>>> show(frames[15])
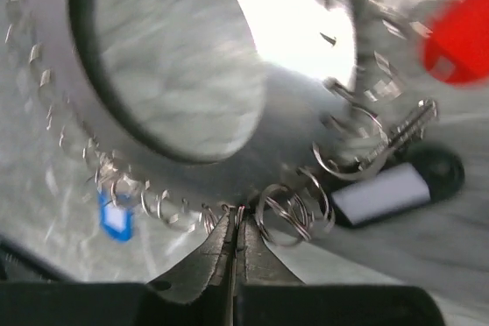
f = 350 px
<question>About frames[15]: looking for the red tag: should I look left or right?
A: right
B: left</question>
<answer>A</answer>
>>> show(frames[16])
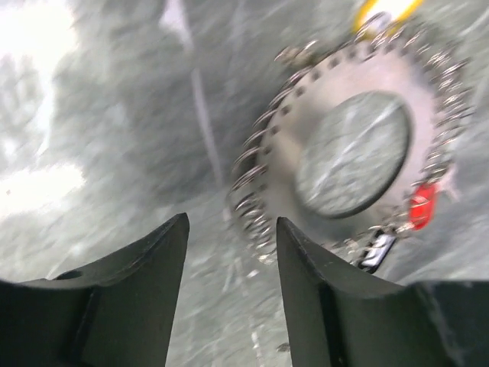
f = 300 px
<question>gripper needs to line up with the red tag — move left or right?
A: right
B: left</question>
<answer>A</answer>
